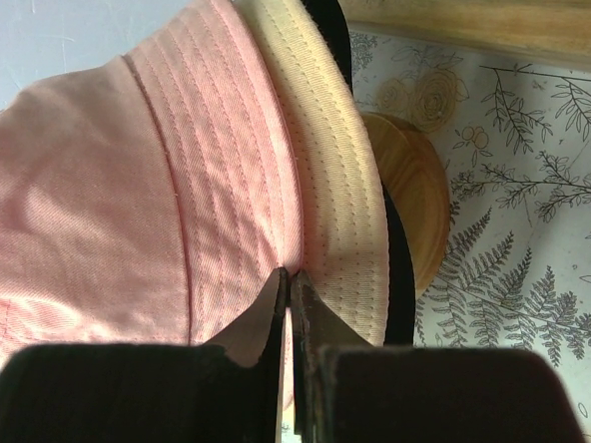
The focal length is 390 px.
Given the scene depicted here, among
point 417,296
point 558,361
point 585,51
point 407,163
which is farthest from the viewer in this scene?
point 417,296

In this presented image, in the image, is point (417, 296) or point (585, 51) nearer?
point (585, 51)

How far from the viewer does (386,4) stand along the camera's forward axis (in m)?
0.216

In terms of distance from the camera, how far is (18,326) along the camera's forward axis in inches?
5.71

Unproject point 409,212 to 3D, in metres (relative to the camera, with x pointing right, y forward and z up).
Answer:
(0.066, 0.227, 0.005)

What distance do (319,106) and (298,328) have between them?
0.081 metres

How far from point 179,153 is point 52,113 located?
53 mm

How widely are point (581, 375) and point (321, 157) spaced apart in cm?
15.9

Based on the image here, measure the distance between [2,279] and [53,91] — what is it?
7.4 cm

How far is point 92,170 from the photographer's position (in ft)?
0.470

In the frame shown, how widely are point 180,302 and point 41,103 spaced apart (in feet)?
0.310

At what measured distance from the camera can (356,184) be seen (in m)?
0.138

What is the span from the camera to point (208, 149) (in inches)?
5.62

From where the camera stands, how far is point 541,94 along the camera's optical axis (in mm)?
195

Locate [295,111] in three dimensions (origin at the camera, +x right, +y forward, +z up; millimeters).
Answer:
(0, 138, 39)

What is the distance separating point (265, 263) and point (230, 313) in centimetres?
2.4

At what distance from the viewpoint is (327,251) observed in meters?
0.139

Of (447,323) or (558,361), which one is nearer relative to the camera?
(558,361)

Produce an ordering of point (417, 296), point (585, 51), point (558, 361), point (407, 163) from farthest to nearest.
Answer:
1. point (417, 296)
2. point (407, 163)
3. point (558, 361)
4. point (585, 51)

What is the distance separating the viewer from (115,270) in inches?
5.55

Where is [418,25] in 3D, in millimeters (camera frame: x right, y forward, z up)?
(63, 198, 100)

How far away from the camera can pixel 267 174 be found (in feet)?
0.456
